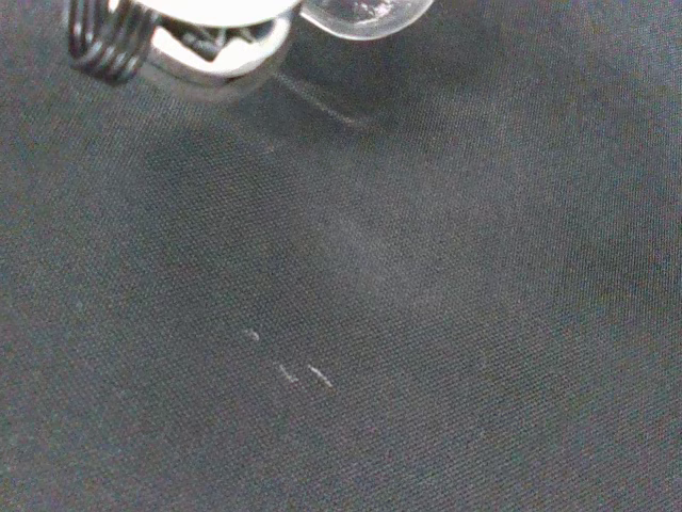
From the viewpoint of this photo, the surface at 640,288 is 15cm away.
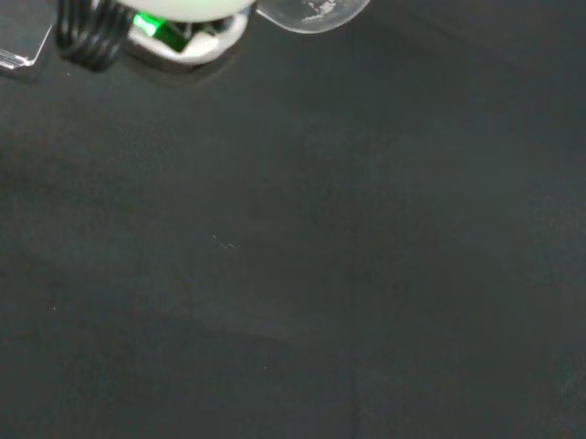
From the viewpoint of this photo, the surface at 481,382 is 43cm away.
